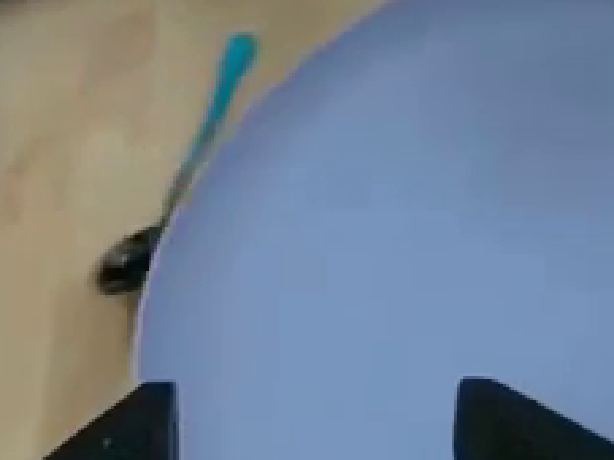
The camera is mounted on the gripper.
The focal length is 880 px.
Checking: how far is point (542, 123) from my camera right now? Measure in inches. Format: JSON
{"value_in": 13.1}
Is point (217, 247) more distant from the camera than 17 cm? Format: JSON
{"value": true}
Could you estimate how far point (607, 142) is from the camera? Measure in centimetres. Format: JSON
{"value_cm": 31.2}
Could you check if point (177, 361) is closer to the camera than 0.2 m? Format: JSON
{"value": false}
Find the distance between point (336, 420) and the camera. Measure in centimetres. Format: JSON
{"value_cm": 32.5}
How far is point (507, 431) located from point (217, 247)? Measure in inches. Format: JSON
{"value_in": 11.1}
